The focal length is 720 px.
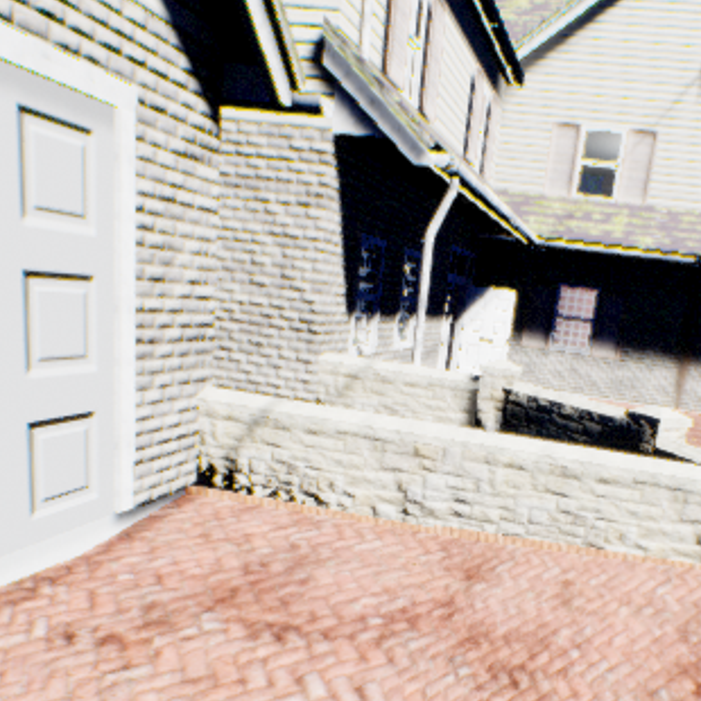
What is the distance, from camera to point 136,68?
5.69 meters

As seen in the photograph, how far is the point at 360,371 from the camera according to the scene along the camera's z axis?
8955 mm

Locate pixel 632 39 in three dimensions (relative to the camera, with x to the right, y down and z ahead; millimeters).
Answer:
(6356, -6729, 16881)

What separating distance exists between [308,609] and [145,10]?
4191 millimetres

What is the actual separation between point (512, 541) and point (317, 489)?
1760 millimetres

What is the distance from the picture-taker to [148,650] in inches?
169

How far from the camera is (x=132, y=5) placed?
18.4 feet

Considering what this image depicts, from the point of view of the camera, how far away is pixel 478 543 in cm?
579

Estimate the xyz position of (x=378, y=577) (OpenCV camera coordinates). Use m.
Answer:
(0.21, 1.70, 5.20)

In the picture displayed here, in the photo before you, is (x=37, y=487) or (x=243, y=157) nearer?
(x=37, y=487)

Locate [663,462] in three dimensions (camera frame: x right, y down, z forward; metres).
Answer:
(2.49, 0.88, 5.39)

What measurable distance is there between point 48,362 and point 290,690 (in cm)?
265

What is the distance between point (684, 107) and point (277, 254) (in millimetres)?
11904

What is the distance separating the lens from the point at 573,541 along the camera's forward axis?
5.56 m

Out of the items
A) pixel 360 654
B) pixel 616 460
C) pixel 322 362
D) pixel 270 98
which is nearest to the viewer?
pixel 360 654

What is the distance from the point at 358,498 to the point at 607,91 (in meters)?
14.2

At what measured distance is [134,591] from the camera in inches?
197

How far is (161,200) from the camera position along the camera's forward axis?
19.8ft

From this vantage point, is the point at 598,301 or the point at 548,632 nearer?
the point at 548,632

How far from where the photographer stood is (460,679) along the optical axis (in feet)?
12.9

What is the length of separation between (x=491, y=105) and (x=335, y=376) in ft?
31.0

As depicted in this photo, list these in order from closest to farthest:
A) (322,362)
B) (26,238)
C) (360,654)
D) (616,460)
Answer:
(360,654) → (26,238) → (616,460) → (322,362)
